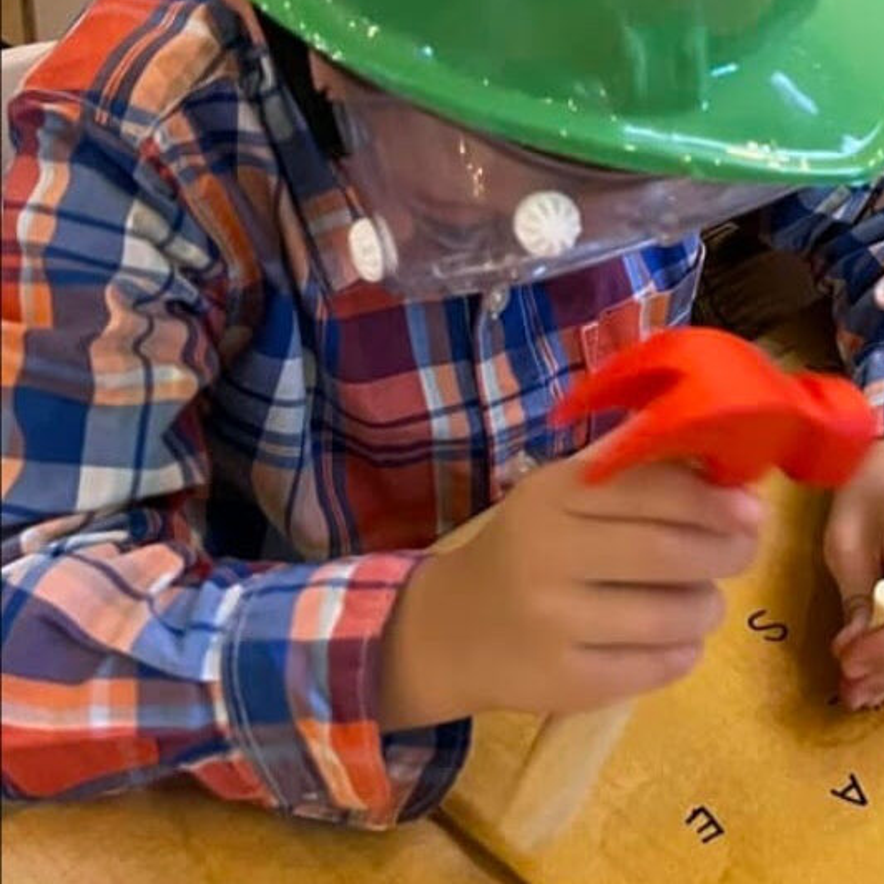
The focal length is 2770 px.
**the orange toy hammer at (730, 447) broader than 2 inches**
yes

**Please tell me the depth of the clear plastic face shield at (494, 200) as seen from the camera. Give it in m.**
The camera is 0.936 metres from the clear plastic face shield at (494, 200).

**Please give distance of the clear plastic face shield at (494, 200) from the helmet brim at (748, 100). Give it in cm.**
About 9.5 centimetres, straight-line.

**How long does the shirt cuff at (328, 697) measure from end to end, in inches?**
3.7 inches.

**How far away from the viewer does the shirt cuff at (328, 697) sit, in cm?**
Its depth is about 94.3 centimetres.

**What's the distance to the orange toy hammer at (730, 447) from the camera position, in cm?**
Looks like 84.5 centimetres.

